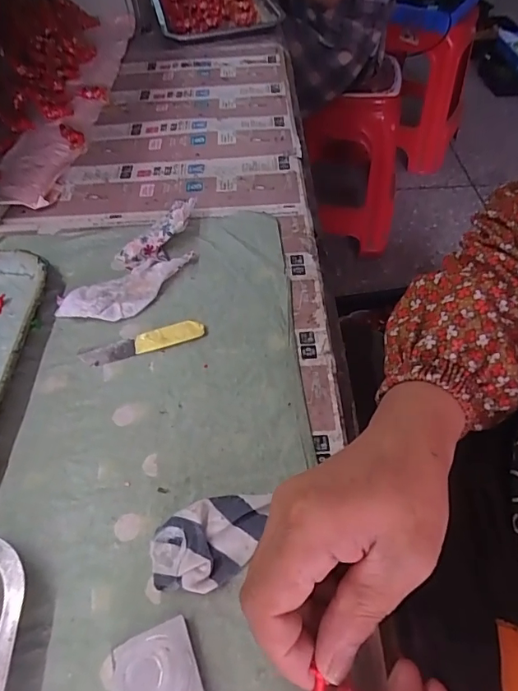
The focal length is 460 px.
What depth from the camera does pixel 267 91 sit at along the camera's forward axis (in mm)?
651

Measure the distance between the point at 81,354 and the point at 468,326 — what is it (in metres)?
0.301

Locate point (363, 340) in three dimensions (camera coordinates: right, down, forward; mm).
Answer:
(113, -6, 504)

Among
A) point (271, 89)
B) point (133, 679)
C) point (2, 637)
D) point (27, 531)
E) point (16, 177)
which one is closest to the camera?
point (133, 679)

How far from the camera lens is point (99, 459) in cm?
34.2

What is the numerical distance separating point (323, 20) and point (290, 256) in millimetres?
685

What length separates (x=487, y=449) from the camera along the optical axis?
1.125 feet

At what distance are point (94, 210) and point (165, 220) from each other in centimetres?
9.5

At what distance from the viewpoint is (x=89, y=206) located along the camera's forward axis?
51.3 centimetres

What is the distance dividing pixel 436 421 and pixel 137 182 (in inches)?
17.29

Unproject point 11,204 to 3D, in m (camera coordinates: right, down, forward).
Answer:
(-0.265, -0.151, 0.497)

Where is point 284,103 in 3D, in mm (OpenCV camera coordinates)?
(36, -335, 632)

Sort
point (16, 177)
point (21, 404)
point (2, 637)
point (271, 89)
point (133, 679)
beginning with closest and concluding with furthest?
point (133, 679) → point (2, 637) → point (21, 404) → point (16, 177) → point (271, 89)

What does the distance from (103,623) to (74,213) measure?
39.8cm

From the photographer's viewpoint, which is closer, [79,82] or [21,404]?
[21,404]

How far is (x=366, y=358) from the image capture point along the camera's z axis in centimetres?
50.7

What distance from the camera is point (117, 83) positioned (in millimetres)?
692

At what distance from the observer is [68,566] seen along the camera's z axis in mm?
299

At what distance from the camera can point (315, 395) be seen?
36.6 centimetres

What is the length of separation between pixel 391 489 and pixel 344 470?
2.3cm

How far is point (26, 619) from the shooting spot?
281 mm

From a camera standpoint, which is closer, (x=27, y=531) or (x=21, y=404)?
(x=27, y=531)

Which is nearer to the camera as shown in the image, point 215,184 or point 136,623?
point 136,623
